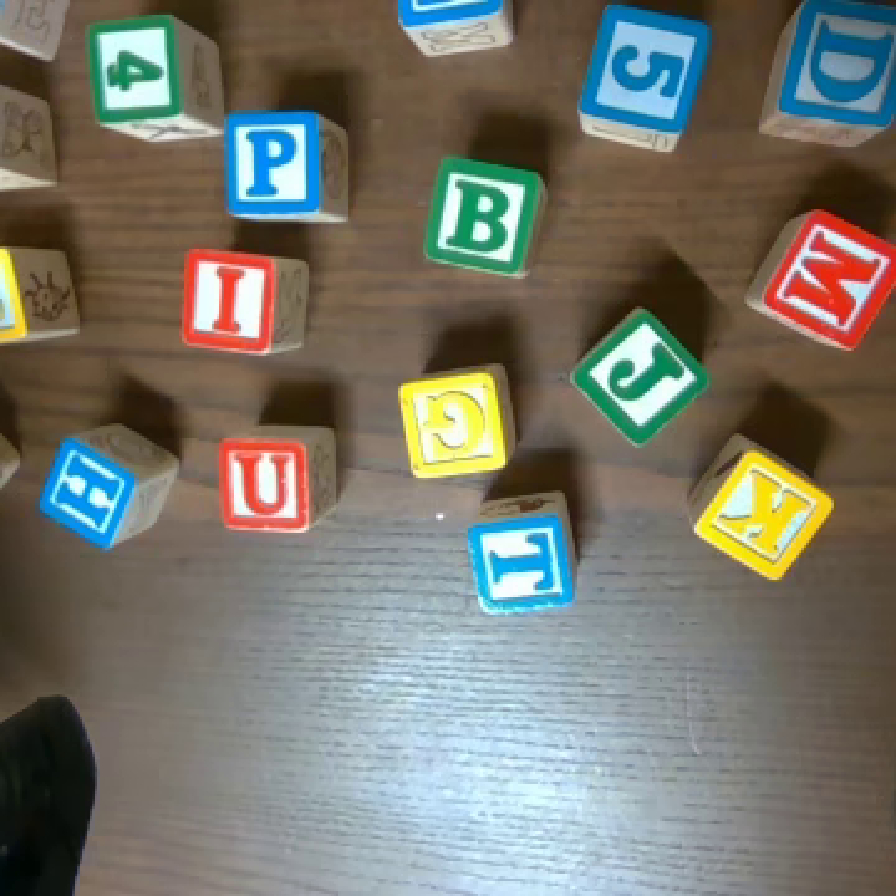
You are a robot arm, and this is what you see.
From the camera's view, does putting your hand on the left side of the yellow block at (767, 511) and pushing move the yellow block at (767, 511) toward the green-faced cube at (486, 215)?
No

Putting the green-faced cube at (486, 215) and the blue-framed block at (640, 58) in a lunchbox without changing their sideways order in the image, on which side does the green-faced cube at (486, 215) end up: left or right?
Left

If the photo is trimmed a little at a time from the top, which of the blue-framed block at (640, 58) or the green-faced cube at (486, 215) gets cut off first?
The blue-framed block

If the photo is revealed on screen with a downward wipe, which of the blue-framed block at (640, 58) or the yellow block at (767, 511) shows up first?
The blue-framed block

